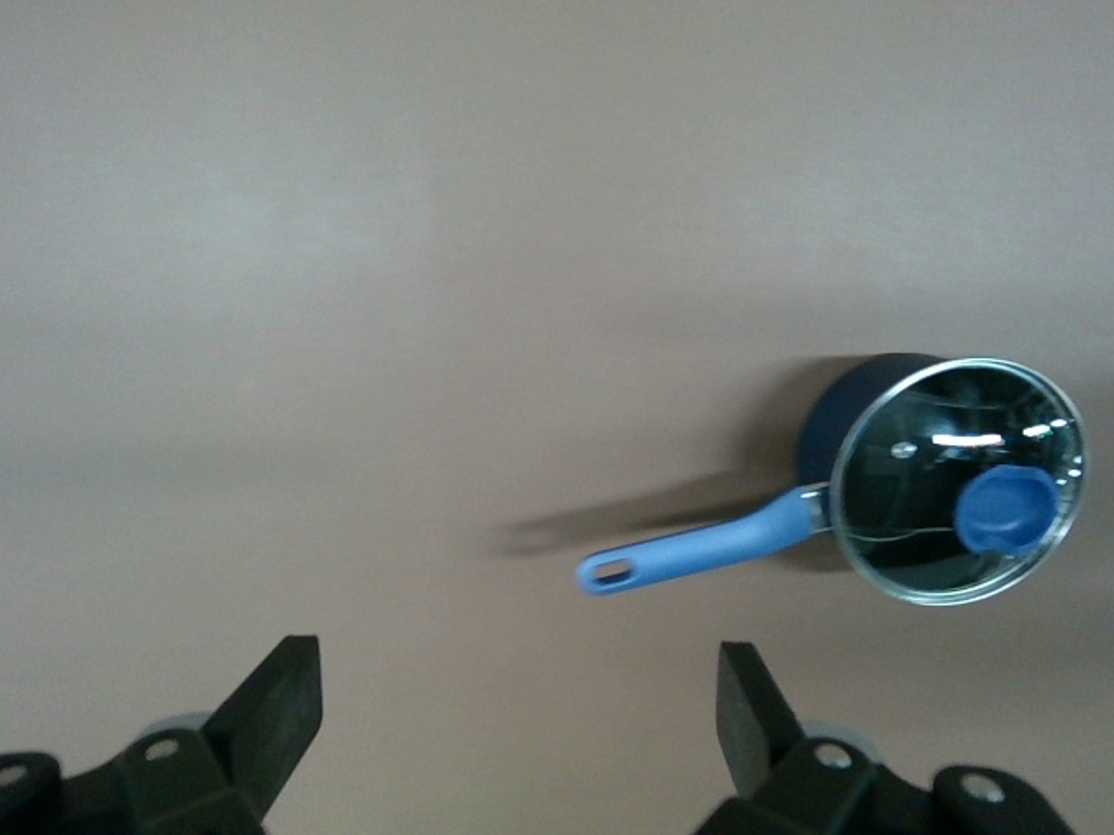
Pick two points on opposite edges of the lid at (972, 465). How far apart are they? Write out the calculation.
Real size: about 16.6 cm
Edges: (865, 573), (1053, 385)
Size in the image = sqrt((1053 - 865)^2 + (573 - 385)^2) = 266 px
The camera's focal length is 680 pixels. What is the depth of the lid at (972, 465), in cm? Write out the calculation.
Distance = focal length * real size / size in the image = 680 * 16.6 / 266 = 42.4 cm
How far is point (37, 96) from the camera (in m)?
0.446
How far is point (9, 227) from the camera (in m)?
0.462
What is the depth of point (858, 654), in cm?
56.1
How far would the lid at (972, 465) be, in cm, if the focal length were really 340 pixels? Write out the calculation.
Distance = focal length * real size / size in the image = 340 * 16.6 / 266 = 21.2 cm
